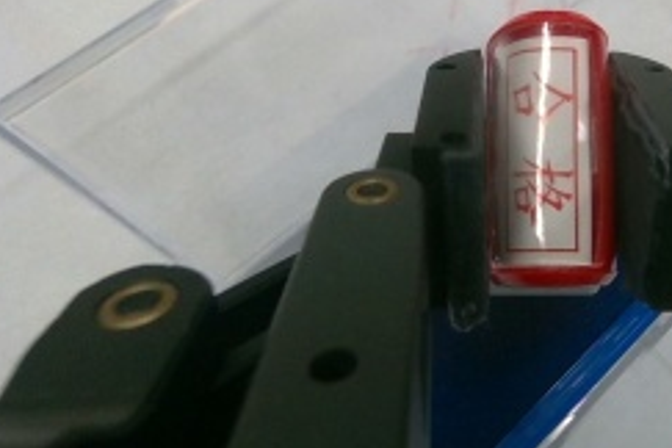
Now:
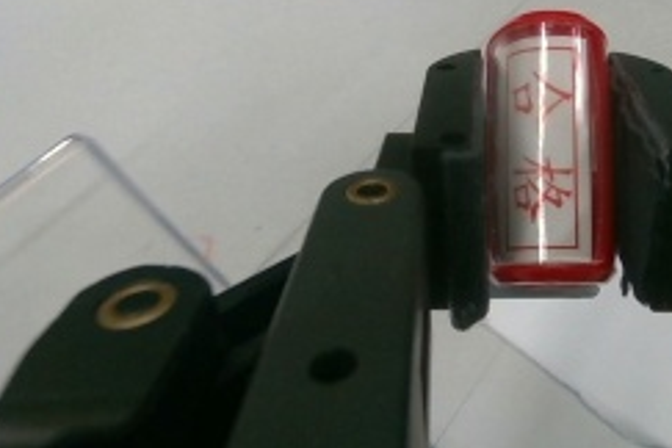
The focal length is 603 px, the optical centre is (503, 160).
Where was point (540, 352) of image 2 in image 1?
out of view
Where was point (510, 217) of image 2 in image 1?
moved
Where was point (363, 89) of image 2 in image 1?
out of view
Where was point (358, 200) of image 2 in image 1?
on the gripper
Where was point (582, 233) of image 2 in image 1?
moved
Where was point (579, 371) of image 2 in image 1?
out of view
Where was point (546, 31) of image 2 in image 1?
moved
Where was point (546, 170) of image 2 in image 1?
moved
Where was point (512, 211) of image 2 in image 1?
moved
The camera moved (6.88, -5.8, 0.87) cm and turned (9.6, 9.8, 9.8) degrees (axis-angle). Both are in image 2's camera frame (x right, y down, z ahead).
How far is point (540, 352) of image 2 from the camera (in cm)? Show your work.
Same point in image 1: out of view, so can't triangulate
Depth by eye ≈ 22.2 cm
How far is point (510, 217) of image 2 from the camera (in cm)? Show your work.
Same point in image 1: it moved, so can't triangulate
Depth by eye ≈ 10.3 cm
